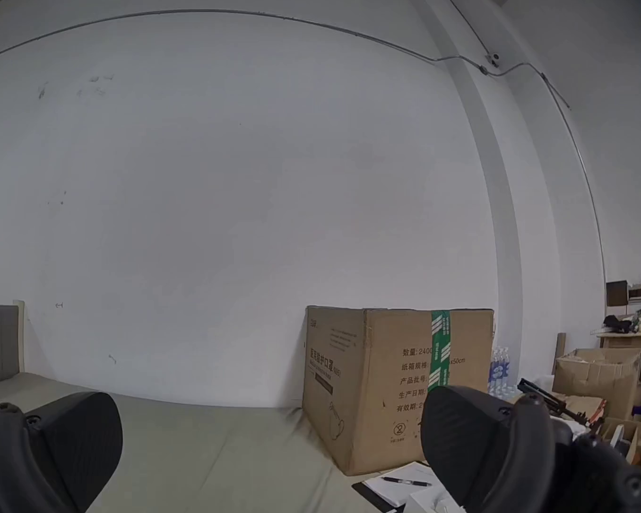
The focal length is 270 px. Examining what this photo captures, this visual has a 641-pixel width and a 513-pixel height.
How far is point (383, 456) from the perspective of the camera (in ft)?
2.12

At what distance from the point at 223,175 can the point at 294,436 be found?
4.013 feet

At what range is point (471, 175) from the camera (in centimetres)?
189.2

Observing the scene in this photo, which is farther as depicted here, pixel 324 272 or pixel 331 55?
pixel 331 55

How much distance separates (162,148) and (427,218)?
1.60 meters

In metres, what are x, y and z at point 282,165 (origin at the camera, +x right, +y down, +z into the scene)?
(-0.188, -0.486, 1.368)

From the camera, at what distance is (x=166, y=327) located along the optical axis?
1.05 meters

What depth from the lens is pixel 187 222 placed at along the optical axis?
1161 mm

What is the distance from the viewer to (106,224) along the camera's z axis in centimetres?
102.1

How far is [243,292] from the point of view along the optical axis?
47.03 inches

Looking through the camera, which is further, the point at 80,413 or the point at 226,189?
the point at 226,189

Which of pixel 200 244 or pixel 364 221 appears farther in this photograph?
pixel 364 221

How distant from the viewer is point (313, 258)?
133.3 centimetres

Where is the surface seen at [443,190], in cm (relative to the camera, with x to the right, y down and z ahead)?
(86.5, -45.1, 173.5)

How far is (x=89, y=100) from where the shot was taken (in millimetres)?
1054

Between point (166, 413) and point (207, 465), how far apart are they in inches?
16.33

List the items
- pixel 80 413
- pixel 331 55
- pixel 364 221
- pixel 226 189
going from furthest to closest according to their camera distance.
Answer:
pixel 331 55 → pixel 364 221 → pixel 226 189 → pixel 80 413

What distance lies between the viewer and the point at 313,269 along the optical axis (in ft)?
4.35

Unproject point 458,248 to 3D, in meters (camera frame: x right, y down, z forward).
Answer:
(0.941, -0.058, 1.696)

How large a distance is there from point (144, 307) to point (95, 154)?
36.04 inches

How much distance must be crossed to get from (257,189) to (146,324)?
85.3cm

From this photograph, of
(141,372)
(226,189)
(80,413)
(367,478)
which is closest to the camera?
(80,413)

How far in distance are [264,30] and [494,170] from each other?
209.0cm
